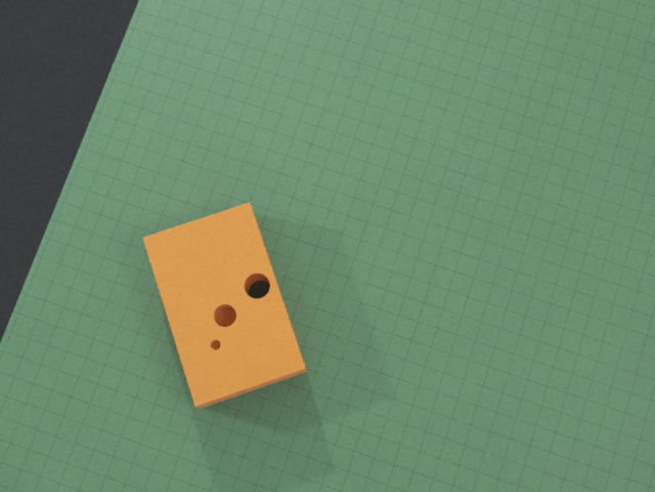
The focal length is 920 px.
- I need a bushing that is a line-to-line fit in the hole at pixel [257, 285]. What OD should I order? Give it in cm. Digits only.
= 2
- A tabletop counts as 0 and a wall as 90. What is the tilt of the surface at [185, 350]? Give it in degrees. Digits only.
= 0
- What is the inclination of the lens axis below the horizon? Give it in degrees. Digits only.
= 79
